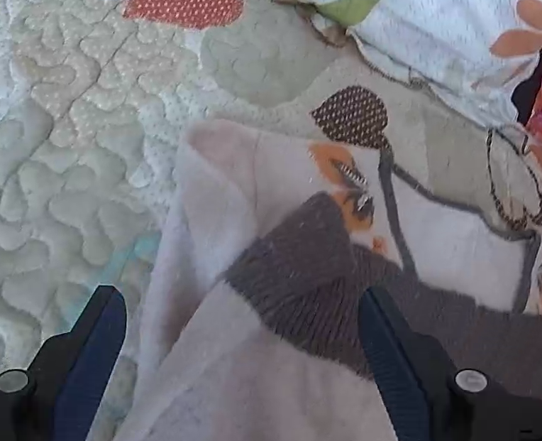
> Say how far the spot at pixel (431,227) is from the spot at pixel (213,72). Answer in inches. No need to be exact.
7
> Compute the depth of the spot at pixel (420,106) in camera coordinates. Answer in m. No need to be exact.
0.36
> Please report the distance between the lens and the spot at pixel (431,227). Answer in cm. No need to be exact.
30
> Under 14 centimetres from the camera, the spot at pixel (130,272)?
Nope
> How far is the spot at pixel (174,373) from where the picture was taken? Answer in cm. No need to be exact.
17
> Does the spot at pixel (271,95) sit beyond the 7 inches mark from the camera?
Yep
